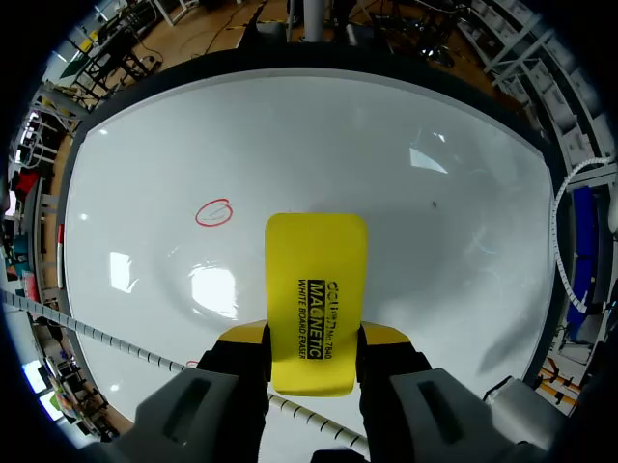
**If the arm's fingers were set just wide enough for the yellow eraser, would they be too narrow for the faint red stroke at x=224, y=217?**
no

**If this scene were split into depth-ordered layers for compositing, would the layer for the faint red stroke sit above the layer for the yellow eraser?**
no

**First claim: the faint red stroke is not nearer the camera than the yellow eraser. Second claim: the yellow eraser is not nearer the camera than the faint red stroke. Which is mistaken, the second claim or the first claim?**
the second claim

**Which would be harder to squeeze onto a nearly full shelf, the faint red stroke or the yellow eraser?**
the yellow eraser

